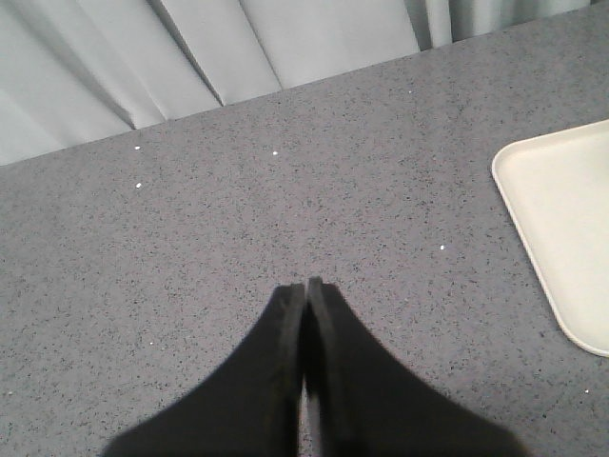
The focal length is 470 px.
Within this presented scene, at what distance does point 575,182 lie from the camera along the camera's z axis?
433 millimetres

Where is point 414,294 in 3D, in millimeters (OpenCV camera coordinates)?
(96, 77, 414)

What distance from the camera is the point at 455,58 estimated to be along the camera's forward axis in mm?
588

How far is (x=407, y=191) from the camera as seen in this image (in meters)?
0.484

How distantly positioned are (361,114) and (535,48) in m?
0.219

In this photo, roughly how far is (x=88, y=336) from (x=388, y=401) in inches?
19.45

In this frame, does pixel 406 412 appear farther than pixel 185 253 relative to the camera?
No

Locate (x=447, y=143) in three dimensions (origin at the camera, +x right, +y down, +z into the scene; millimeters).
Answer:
(155, -70, 509)

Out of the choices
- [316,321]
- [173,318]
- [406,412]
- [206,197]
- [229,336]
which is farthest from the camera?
[206,197]

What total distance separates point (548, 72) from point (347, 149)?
9.42 inches

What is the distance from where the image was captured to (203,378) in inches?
16.61

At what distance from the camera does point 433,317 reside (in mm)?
396

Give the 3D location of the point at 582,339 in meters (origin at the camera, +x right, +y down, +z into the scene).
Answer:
(0.207, 0.098, 0.351)

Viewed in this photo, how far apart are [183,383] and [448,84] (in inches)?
17.31

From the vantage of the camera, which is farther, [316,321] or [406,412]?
[316,321]

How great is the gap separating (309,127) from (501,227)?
0.263 m

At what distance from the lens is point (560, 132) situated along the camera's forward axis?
45.7cm

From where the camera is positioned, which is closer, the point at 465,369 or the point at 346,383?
the point at 346,383

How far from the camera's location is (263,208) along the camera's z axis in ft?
1.730

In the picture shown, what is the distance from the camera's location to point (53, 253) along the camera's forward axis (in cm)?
57.9

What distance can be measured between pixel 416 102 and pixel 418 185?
12.8 centimetres

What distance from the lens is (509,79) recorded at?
0.540 metres

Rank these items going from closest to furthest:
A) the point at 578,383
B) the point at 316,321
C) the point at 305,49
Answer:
1. the point at 316,321
2. the point at 578,383
3. the point at 305,49
